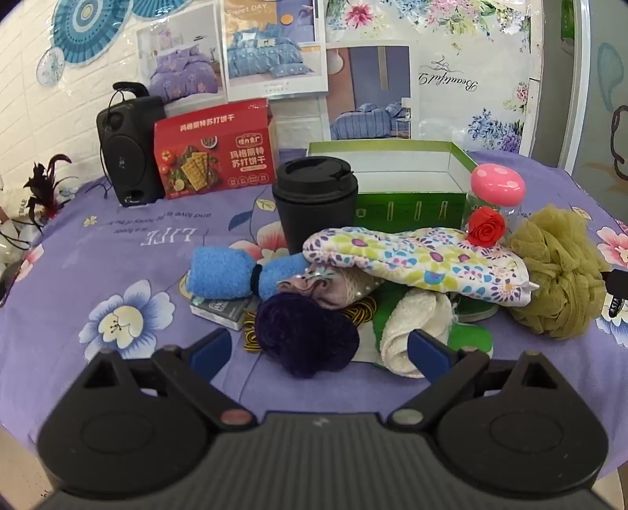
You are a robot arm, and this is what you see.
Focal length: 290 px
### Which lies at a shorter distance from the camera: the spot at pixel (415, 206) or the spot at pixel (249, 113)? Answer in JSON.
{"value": "spot at pixel (415, 206)"}

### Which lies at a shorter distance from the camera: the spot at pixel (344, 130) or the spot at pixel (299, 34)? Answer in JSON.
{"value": "spot at pixel (299, 34)"}

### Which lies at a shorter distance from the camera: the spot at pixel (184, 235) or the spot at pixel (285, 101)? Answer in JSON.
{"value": "spot at pixel (184, 235)"}

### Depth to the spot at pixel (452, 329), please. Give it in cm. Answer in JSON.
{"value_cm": 23.7}

